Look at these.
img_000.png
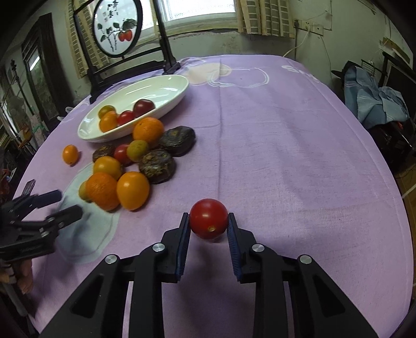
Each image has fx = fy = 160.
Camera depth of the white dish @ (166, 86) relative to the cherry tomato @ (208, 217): farther.
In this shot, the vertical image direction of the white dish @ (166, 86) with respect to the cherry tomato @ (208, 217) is up.
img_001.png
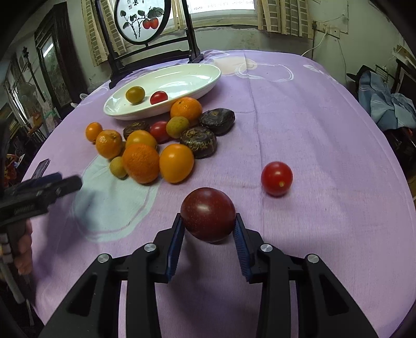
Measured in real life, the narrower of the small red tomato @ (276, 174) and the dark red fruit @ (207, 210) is the small red tomato.
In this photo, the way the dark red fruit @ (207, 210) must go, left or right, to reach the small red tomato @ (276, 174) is right.
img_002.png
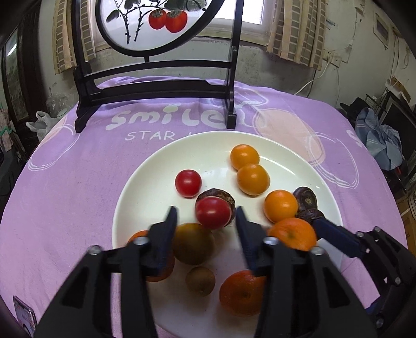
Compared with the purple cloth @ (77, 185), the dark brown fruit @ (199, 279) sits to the right in the photo.
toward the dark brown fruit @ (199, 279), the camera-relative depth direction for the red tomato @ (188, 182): closer
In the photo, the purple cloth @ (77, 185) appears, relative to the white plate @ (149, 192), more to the left.
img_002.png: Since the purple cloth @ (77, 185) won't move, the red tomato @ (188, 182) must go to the left in the image to meet it.
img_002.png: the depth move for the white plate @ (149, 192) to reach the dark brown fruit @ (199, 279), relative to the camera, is closer
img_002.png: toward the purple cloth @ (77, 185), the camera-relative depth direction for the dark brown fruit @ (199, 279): farther
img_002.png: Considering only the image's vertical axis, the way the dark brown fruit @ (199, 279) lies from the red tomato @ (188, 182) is down.
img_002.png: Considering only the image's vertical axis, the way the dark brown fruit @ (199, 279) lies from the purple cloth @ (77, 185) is down.
